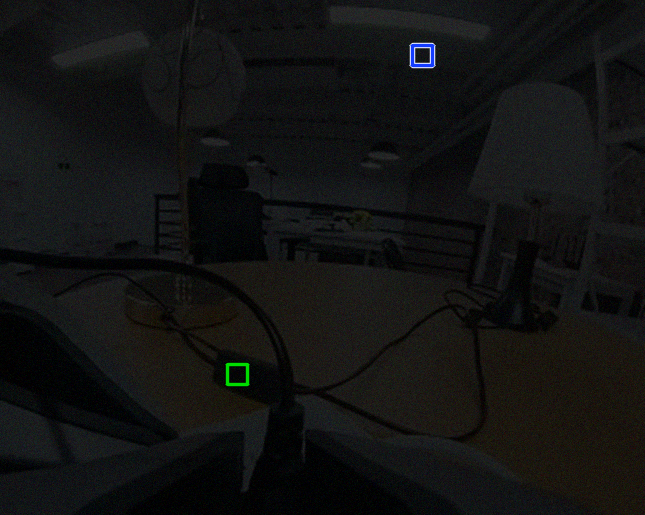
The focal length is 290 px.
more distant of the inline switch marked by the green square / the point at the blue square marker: the point at the blue square marker
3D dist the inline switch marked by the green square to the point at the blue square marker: 3.31 meters
